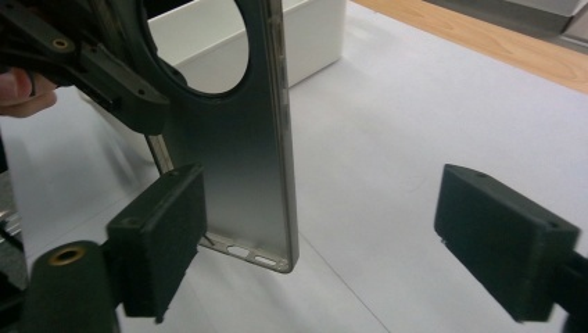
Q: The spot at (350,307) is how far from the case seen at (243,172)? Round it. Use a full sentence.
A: The case seen at (243,172) and the spot at (350,307) are 13 cm apart.
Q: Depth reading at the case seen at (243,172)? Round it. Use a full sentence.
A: The case seen at (243,172) is at a depth of 15 cm.
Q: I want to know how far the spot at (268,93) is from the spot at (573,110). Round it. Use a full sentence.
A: Measured in 3D, the distance from the spot at (268,93) to the spot at (573,110) is 32 cm.
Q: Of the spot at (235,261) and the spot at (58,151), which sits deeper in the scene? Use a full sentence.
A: From the camera's viewpoint, the farther of the spot at (235,261) and the spot at (58,151) is the spot at (58,151).
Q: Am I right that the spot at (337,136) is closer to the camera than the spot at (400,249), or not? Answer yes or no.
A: no
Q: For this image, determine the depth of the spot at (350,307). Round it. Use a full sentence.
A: The distance between the lens and the spot at (350,307) is 21 cm.
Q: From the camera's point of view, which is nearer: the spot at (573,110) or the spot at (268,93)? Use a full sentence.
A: Comparing the spot at (573,110) with the spot at (268,93), the nearer to the camera is the spot at (268,93).
